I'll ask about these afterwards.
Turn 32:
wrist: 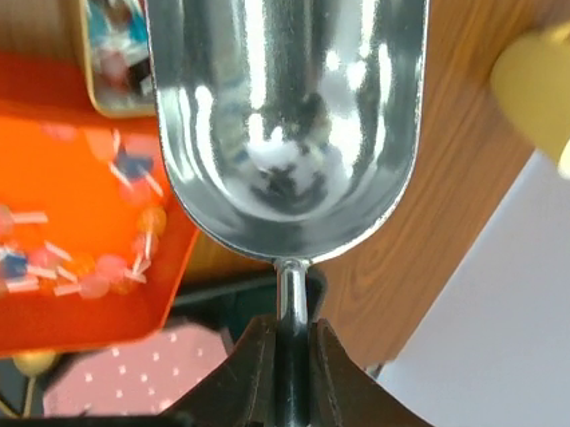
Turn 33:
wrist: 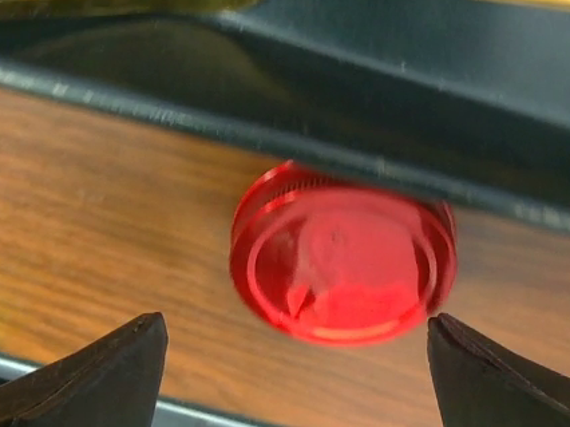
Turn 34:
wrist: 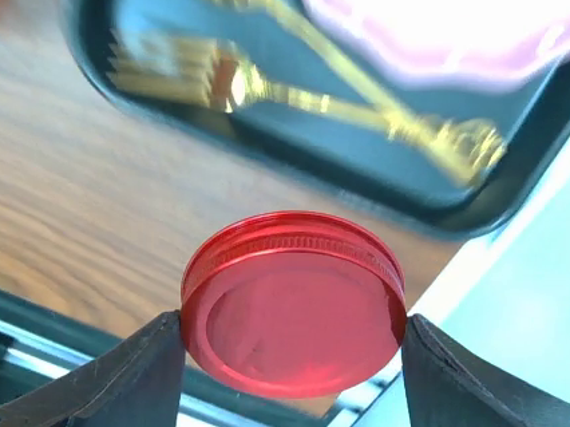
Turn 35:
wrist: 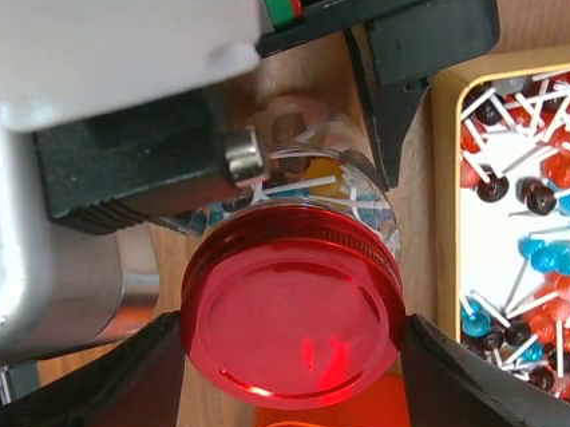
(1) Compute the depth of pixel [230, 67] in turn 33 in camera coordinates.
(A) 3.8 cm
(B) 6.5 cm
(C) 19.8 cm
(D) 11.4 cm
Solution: D
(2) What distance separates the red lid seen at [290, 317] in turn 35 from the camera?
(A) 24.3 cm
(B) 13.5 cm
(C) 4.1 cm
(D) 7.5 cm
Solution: B
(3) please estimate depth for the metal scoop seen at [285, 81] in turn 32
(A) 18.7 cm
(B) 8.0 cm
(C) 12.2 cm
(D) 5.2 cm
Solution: C
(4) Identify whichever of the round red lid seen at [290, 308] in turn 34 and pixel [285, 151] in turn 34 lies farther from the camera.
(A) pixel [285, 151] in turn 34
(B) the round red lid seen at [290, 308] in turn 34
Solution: A
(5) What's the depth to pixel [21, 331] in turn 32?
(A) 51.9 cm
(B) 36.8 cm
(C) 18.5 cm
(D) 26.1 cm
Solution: B
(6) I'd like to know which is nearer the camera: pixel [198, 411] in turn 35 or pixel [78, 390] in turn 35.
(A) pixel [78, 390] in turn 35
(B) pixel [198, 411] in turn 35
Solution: A
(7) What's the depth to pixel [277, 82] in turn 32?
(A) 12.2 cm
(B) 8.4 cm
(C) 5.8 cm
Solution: A
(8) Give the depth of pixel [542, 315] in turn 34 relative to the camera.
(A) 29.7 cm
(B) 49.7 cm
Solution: A
